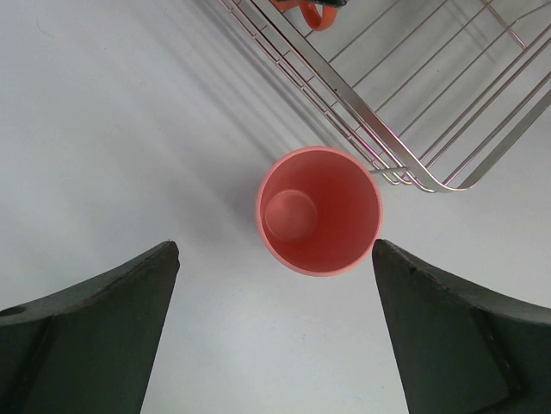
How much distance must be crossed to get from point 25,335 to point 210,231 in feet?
0.767

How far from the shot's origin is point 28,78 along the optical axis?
0.280 m

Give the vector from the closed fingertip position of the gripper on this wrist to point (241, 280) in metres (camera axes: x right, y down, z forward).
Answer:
(-0.031, 0.044, 0.146)

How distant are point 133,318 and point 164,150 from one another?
21.3 centimetres

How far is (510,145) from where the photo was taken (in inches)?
8.74

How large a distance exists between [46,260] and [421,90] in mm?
371

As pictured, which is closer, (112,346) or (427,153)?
(112,346)

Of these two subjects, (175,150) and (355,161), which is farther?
(175,150)

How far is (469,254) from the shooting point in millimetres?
327

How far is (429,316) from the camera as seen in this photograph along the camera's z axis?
95 millimetres

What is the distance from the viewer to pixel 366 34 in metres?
0.324

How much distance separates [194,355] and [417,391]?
0.741 ft

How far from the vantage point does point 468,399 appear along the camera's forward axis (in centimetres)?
7.8

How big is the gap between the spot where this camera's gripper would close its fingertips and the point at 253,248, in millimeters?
151

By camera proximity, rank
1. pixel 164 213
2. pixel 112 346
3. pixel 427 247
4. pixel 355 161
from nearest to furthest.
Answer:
pixel 112 346 → pixel 355 161 → pixel 164 213 → pixel 427 247

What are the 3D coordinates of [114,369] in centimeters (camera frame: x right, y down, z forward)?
(-4.6, 4.5, 9.3)

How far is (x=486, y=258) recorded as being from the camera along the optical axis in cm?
32.9

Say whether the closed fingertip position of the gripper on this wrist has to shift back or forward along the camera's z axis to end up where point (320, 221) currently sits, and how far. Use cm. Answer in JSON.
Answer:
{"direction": "forward", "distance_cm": 14.5}

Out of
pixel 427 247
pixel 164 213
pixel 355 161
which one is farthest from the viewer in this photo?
pixel 427 247

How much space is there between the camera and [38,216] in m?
0.275

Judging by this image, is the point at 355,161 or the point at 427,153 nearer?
the point at 355,161

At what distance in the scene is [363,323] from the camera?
12.13 inches

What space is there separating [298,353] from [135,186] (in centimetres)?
20.3

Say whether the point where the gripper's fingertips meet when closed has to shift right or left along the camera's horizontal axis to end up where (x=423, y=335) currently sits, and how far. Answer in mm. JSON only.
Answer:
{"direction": "right", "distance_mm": 45}

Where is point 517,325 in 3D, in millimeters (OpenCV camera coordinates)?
(43, 21, 60)

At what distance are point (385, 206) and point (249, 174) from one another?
0.131 meters

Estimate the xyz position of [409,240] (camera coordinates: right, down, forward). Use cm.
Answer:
(12.4, 2.9, 31.9)
